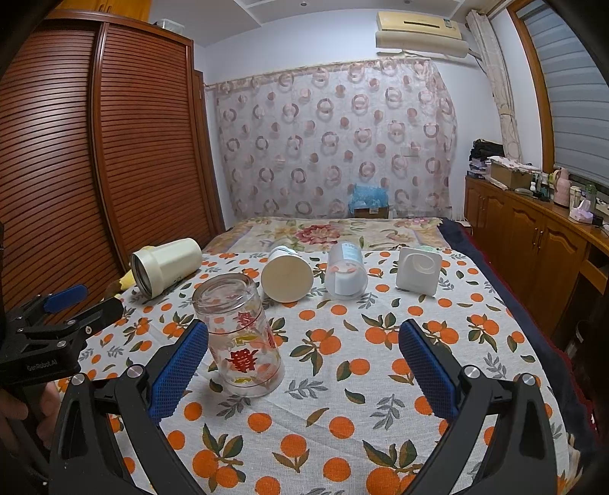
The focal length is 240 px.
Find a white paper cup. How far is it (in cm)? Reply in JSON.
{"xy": [287, 276], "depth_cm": 31.3}
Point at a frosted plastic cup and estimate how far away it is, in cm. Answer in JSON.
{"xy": [346, 274], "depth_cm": 30.9}
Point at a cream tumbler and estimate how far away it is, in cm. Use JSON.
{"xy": [166, 267], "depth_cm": 36.2}
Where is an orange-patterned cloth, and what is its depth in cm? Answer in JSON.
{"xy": [343, 385], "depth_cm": 19.3}
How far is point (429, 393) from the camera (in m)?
0.069
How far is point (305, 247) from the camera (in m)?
1.196
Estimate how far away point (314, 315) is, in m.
0.293
